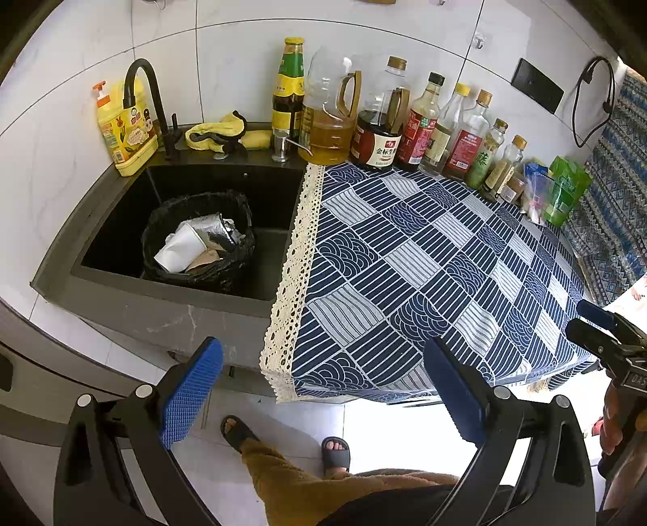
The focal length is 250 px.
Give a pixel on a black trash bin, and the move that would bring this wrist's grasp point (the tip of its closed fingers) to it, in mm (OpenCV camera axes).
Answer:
(239,211), offset (-178, -157, 360)

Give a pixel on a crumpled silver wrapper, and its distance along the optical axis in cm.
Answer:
(216, 233), 43.7 cm

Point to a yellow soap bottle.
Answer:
(125, 126)

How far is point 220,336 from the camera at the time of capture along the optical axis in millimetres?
283

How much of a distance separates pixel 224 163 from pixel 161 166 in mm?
175

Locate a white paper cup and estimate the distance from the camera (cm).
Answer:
[182,247], 40.1 cm

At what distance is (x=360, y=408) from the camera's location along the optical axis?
40.02 inches

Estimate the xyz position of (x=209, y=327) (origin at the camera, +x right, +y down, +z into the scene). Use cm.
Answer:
(-14.6, 7.3, 28.7)

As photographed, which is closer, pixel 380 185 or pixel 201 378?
pixel 201 378

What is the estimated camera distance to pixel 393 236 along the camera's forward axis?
1.336 feet

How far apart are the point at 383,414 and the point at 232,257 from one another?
102.2cm

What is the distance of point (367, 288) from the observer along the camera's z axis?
0.346m

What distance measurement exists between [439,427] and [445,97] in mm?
1360

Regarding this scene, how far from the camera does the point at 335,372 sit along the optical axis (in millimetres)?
275

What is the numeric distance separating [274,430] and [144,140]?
3.771 feet

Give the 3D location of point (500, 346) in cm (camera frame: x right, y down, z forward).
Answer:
(27.7, 12.2, 31.1)

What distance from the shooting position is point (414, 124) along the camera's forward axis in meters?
0.436

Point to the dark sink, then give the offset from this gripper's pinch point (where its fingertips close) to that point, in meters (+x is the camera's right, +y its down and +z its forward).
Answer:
(121,211), offset (-0.448, -0.164, 0.275)

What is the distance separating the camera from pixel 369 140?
0.451 metres

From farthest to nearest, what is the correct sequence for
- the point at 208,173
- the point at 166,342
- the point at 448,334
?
the point at 208,173
the point at 448,334
the point at 166,342

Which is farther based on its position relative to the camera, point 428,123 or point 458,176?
point 458,176

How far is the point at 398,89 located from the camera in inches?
13.99
